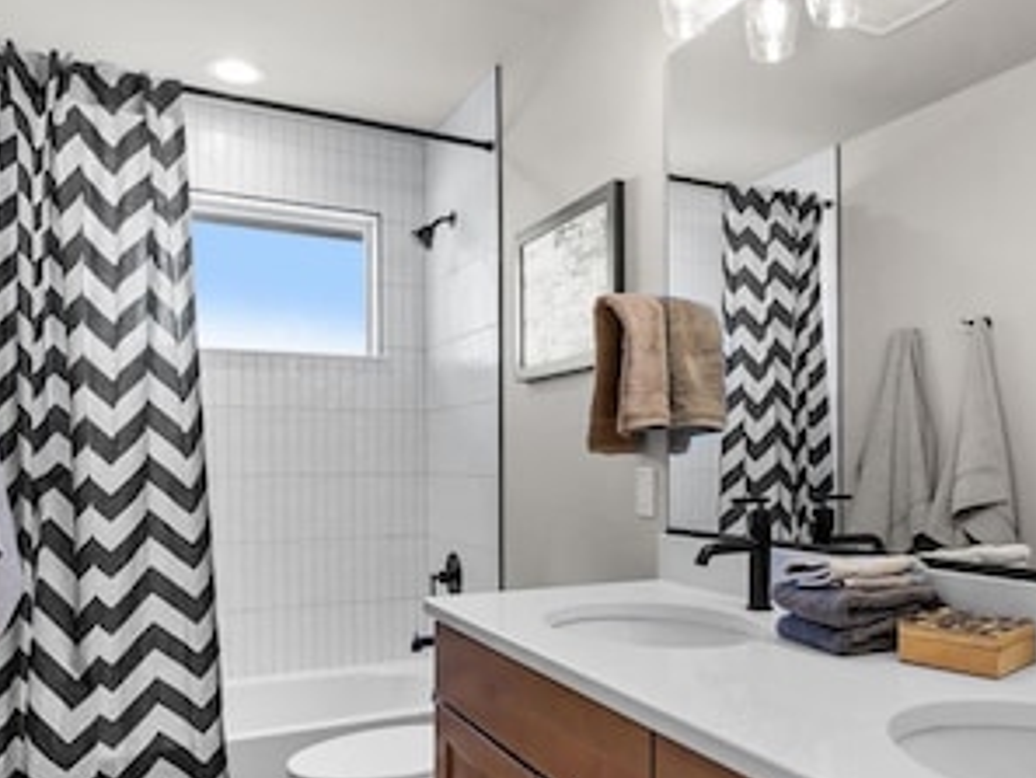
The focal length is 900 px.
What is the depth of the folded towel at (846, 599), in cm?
126.5
